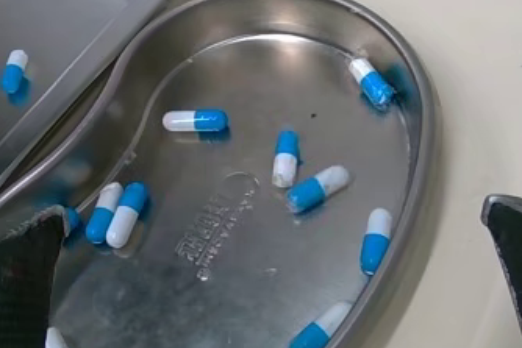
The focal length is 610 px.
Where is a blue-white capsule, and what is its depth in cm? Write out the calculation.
Pixel: (332, 180)
Edges: (288, 205), (347, 173)
Apparent size = √((347 − 288)² + (205 − 173)²) = 67 px
Physical size ≈ 2.1 cm
Depth = focal length × physical size ÷ apparent size = 610 × 2.1 ÷ 67 = 19.1 cm
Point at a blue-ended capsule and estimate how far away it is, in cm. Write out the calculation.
Pixel: (207, 119)
Edges: (163, 120), (227, 120)
Apparent size = 227 − 163 = 64 px
Physical size ≈ 2.3 cm
Depth = focal length × physical size ÷ apparent size = 610 × 2.3 ÷ 64 = 21.9 cm
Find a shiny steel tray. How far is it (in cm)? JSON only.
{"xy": [182, 320], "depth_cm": 17.7}
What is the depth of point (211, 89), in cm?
21.9
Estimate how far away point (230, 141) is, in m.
0.209
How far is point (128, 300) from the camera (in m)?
0.183
